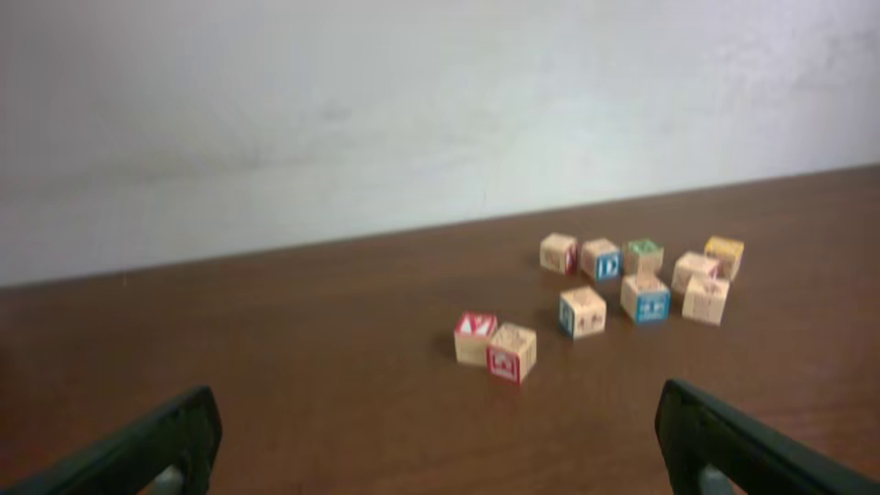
<question>Sanity check: how long is the red-edged block at (477, 325) really?</question>
<answer>0.044 meters</answer>
<question>I need the width of the red-edged block at (477, 325).</question>
<answer>0.029 meters</answer>
<question>What depth would a depth sensor at the camera report for the red-edged block at (477, 325)?</question>
<answer>0.376 meters</answer>
